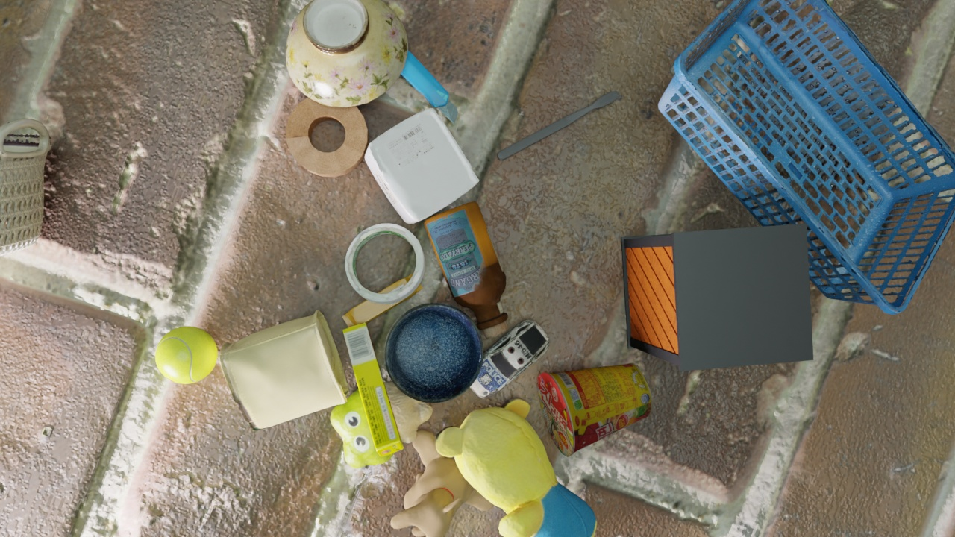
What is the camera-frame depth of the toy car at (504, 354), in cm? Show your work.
Opposite edges: (471, 389), (542, 328)
Actual span across the view ~ 11.4 cm
Span in pixels = sqrt((542 - 471)**2 + (389 - 328)**2) = 94 px
Focal length ~ 680 px
Depth = focal length * actual span / span in pixels = 680 * 11.4 / 94 = 82.5 cm
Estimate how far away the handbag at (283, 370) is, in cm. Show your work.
Opposite edges: (231, 391), (339, 354)
Actual span across the view ~ 13.1 cm
Span in pixels = sqrt((339 - 231)**2 + (391 - 354)**2) = 114 px
Depth = focal length * actual span / span in pixels = 680 * 13.1 / 114 = 78.1 cm
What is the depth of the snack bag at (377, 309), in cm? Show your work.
Opposite edges: (348, 326), (419, 284)
Actual span across the view ~ 9.9 cm
Span in pixels = sqrt((419 - 348)**2 + (326 - 284)**2) = 82 px
Depth = focal length * actual span / span in pixels = 680 * 9.9 / 82 = 82.1 cm
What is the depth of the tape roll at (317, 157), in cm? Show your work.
Opposite edges: (285, 137), (367, 137)
Actual span across the view ~ 9.7 cm
Span in pixels = 367 - 285 = 82 px
Depth = focal length * actual span / span in pixels = 680 * 9.7 / 82 = 80.4 cm
